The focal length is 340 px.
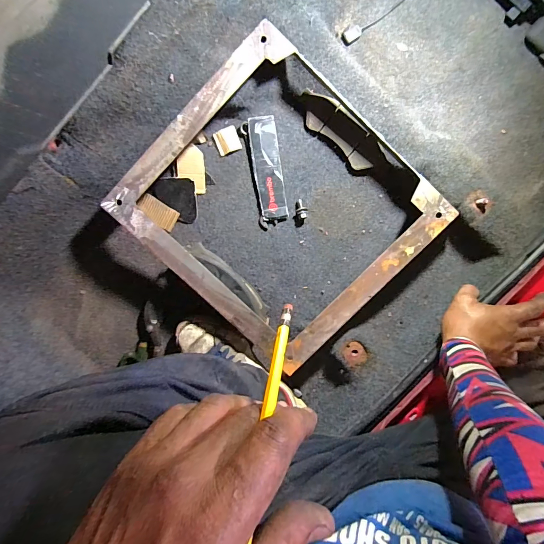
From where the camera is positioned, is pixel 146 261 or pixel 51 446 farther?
pixel 146 261

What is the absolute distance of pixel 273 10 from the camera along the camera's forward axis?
1.468ft

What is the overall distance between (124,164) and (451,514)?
595 millimetres

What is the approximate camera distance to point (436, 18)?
0.50m

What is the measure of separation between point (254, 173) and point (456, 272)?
0.38m

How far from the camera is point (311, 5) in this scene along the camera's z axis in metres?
0.46

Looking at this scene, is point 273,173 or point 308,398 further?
point 308,398

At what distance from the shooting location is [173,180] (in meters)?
0.58

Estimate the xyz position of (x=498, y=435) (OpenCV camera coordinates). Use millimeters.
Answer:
(188, 133, 285)

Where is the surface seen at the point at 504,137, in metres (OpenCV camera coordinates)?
(0.398, -0.229, 0.523)

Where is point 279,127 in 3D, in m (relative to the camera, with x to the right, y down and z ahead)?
(0.015, -0.243, 0.548)

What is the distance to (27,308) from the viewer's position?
65.8cm

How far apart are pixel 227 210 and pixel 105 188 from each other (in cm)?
18.9

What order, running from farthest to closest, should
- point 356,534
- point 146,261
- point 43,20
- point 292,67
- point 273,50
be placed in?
1. point 146,261
2. point 292,67
3. point 273,50
4. point 43,20
5. point 356,534

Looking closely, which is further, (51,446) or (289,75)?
(289,75)

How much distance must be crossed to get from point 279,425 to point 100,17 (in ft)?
1.60

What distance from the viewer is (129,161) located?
54.7 cm

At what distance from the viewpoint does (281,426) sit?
0.19 m

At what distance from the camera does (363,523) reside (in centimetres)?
29.5

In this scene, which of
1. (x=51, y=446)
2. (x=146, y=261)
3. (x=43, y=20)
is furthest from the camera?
(x=146, y=261)

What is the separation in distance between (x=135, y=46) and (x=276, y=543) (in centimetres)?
54.6

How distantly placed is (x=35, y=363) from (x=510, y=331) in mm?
735

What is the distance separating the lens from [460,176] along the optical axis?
1.551 ft
